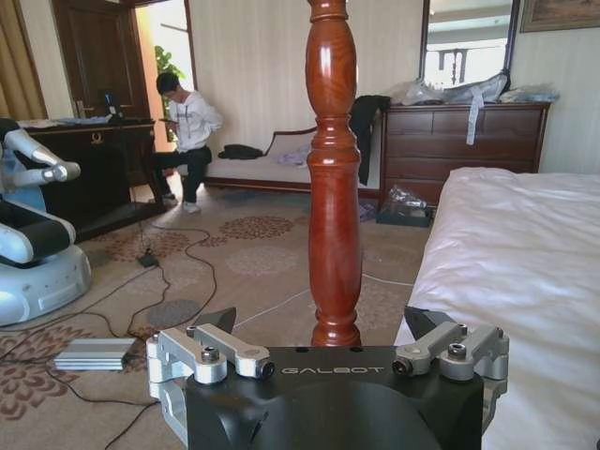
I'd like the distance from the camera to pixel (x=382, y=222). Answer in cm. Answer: 297.7 cm
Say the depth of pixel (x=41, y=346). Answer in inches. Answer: 59.1 in
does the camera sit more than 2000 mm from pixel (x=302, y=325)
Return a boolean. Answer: False
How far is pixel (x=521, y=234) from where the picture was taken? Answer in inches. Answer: 31.5 in
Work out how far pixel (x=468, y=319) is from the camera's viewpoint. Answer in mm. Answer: 509 mm
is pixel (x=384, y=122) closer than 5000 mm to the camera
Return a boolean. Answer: True
